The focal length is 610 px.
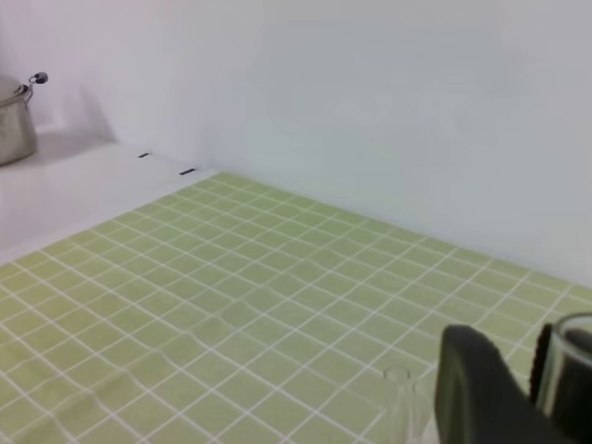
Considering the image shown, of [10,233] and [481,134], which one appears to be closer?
[481,134]

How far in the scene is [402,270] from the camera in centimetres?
73.3

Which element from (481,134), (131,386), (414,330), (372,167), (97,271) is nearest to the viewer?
(131,386)

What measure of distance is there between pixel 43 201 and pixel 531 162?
739 mm

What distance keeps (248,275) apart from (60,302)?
0.22m

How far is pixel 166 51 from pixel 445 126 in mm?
528

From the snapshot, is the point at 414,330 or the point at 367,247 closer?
the point at 414,330

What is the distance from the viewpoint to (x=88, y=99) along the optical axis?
1270 millimetres

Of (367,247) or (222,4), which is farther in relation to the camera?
(222,4)

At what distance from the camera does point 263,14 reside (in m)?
0.86

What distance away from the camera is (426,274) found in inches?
28.48

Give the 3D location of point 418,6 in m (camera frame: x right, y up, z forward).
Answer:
(0.138, 0.242, 0.703)

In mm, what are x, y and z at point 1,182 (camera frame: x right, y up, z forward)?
(-522, 71, 1074)

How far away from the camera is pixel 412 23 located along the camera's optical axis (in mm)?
715

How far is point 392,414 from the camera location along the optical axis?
51.4 centimetres

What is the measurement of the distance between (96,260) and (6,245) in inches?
6.41

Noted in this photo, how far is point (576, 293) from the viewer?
679 mm

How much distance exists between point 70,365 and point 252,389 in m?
0.19

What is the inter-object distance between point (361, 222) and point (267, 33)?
0.30 metres

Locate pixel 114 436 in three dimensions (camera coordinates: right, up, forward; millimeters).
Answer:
(-154, -182, 507)

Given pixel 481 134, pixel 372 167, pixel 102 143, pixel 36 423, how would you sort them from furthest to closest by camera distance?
pixel 102 143 → pixel 372 167 → pixel 481 134 → pixel 36 423

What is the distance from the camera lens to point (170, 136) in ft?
3.69

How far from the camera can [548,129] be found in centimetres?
66.0
